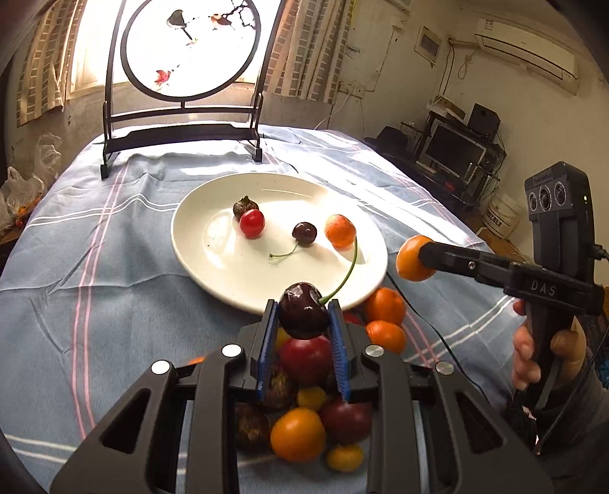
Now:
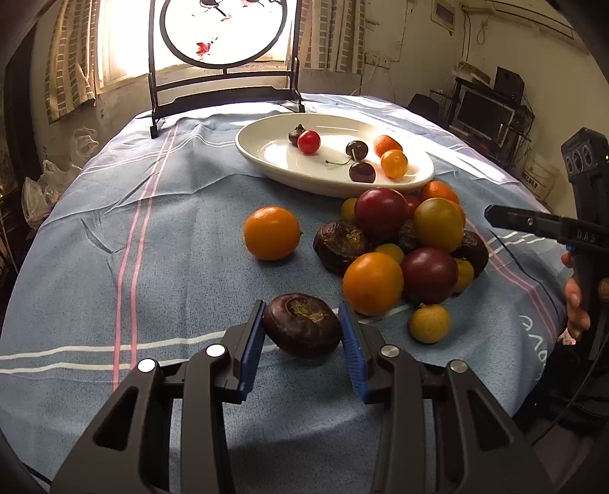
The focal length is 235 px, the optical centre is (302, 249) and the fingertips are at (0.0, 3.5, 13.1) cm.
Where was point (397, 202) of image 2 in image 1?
[325, 356]
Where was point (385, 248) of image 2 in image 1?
[311, 396]
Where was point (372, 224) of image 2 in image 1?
[299, 375]
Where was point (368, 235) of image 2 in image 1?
[294, 382]
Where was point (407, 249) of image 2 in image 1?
[335, 386]
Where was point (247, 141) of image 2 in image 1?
[186, 220]
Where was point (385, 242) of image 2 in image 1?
[311, 386]
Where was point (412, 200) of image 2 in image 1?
[353, 318]
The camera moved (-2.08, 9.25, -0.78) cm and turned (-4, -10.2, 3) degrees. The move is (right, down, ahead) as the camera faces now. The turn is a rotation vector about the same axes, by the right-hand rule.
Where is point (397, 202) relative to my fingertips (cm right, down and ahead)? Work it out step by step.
Match in image 1: (325, 356)
Lens distortion: too large to triangulate
Depth by eye ≈ 15.2 cm
Right of the camera ≈ 6.6 cm
Down from the camera ≈ -3.3 cm
From the fingertips = (right, down, depth) − fingertips = (6.6, -3.3, 15.2) − (0.0, 3.5, 13.1) = (6.6, -6.8, 2.1) cm
Between the fingers? no
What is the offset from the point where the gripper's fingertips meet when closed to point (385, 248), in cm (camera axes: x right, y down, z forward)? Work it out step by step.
Match in image 1: (311, 396)
Lens distortion: too large to triangulate
Depth by eye ≈ 16.1 cm
Right of the camera ≈ 6.0 cm
Down from the camera ≈ -0.1 cm
From the fingertips = (right, down, depth) − fingertips = (6.0, -0.1, 16.1) − (0.0, 3.5, 13.1) = (6.0, -3.6, 3.0) cm
Between the fingers? no
